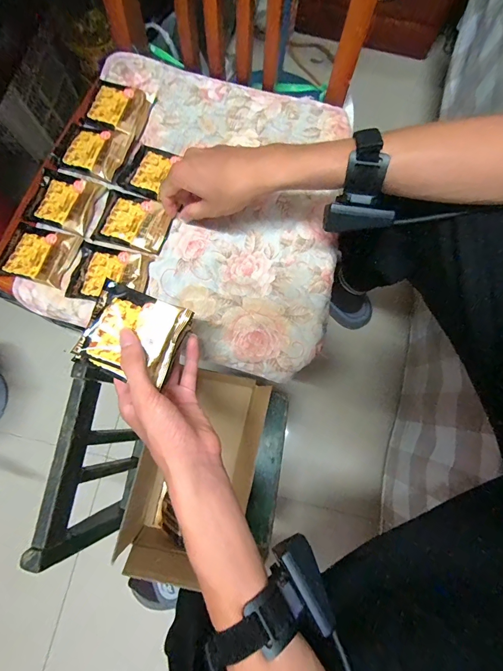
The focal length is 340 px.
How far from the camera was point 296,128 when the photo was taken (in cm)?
50.2

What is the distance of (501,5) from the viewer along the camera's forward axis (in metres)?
0.701

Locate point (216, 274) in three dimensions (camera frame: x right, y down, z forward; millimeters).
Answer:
(-46, -80, 447)

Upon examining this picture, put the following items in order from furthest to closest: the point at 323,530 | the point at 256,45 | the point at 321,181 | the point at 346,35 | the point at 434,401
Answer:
the point at 323,530, the point at 434,401, the point at 256,45, the point at 346,35, the point at 321,181

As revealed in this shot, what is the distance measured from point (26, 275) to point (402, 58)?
4.443ft

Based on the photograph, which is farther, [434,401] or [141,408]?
[434,401]

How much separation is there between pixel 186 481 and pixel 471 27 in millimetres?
1145

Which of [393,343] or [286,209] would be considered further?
[393,343]

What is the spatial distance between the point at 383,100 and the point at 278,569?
1.492 metres

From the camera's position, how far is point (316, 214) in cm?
47.4

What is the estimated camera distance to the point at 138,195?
465 mm

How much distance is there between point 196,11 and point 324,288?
41.4 cm

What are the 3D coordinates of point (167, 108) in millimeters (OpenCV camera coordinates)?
(-125, -338, 507)

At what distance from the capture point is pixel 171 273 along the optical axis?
0.446 metres

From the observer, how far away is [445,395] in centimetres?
60.6

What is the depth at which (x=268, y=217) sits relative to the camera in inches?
18.60

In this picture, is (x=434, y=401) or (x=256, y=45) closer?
(x=256, y=45)

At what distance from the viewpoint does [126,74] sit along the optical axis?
51.5cm

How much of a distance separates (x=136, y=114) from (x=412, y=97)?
3.851 ft

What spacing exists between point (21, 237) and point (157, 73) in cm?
32.2

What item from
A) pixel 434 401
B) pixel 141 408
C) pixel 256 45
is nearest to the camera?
pixel 141 408

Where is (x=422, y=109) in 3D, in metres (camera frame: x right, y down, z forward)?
(0.625, -0.825, 1.245)

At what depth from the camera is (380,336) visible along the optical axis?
894 mm
